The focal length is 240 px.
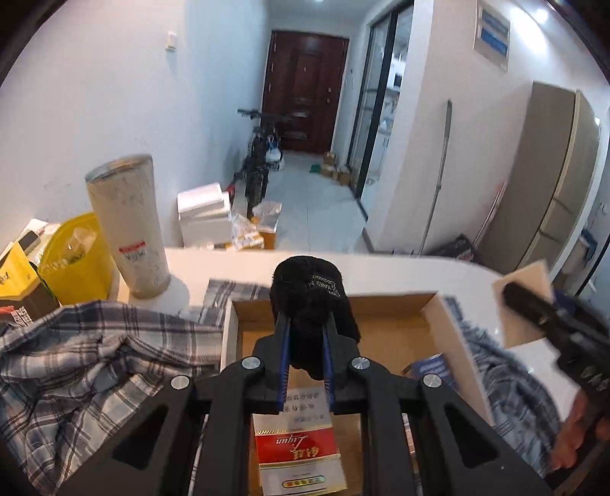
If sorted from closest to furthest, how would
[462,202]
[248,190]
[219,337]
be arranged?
[219,337]
[462,202]
[248,190]

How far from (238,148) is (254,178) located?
1.011 meters

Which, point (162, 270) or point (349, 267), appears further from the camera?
point (349, 267)

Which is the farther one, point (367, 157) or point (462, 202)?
point (367, 157)

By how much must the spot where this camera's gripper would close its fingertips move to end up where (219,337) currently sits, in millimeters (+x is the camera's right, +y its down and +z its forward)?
(-86, 46, 86)

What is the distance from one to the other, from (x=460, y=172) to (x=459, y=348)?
1459 mm

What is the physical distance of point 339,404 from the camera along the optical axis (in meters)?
0.064

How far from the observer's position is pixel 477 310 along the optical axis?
0.315 meters

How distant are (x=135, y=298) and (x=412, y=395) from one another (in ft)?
1.054

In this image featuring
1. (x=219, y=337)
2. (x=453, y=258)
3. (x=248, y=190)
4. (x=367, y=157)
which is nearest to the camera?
(x=219, y=337)

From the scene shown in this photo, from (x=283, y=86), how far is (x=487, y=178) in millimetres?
3211

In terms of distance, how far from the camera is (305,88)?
118.42 inches

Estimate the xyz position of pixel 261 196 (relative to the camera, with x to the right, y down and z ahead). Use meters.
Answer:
(-0.334, -0.468, 1.752)

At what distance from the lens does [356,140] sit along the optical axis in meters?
2.443

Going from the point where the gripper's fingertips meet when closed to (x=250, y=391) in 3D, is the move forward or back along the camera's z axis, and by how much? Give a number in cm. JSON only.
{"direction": "back", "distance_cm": 6.4}

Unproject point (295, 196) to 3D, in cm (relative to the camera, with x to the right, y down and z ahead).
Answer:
(-9.5, -62.2, 235.5)

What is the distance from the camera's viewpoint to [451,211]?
1.373 metres

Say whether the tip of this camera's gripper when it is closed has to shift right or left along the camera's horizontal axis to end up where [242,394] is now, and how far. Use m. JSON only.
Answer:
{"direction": "left", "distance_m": 0.019}

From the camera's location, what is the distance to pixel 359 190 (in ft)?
7.979

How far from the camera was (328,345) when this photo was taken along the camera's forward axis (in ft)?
0.299

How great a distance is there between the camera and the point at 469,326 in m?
0.279

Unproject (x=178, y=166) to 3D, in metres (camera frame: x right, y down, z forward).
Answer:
(-0.695, -0.500, 1.081)

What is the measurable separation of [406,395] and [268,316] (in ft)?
0.612

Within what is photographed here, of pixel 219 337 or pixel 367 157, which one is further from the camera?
pixel 367 157

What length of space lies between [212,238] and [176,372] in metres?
1.164

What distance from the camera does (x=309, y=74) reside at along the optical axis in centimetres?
285.5

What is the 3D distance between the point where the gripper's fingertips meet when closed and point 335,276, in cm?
3.1
